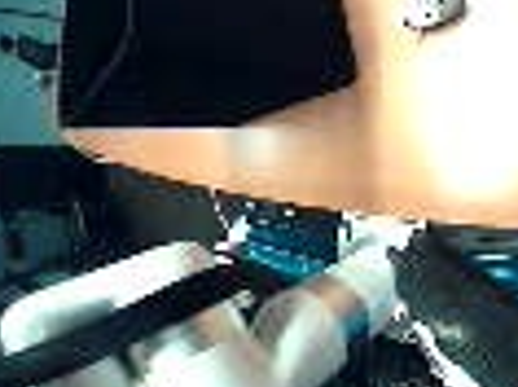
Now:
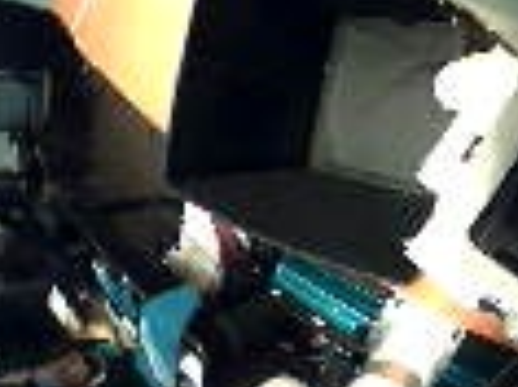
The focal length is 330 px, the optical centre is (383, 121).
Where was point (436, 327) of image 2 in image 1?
[392, 238]
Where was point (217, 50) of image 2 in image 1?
[91, 23]
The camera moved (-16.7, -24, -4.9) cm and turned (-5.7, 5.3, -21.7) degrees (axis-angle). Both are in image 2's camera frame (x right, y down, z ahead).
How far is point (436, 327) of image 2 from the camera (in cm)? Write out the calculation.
Same point in image 1: (392, 238)
Lens distortion: too large to triangulate
Depth by eye: about 48.9 cm
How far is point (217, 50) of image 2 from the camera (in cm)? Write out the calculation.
Same point in image 1: (91, 23)
Lens distortion: too large to triangulate
Depth by eye: about 34.9 cm
